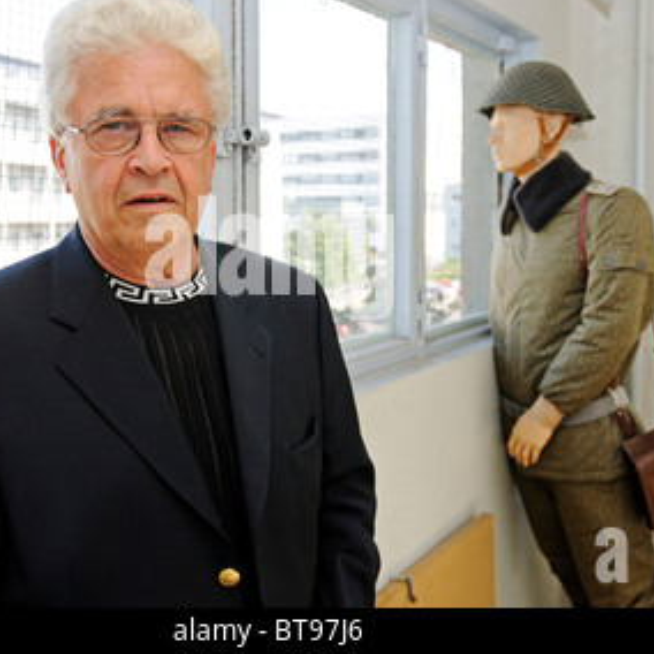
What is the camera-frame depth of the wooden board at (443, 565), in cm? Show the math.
Edge pixels: (376, 595), (495, 595)
Real span parallel to the image plane ≈ 30.7 cm
Span in the image = 495 - 376 = 119 px
Focal length ≈ 790 px
Distance = focal length * real span / span in the image = 790 * 30.7 / 119 = 203.8 cm
